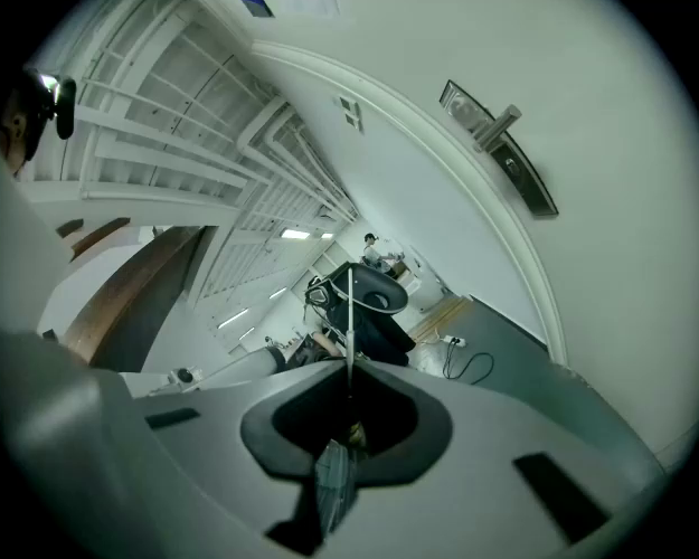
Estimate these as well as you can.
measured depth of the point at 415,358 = 1.48 metres
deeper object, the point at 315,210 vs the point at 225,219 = the point at 315,210
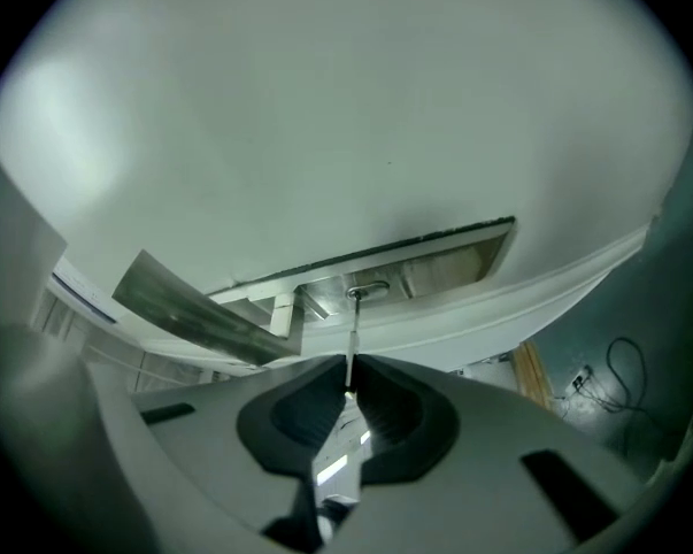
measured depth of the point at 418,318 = 0.23 metres
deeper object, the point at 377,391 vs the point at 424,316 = the point at 424,316
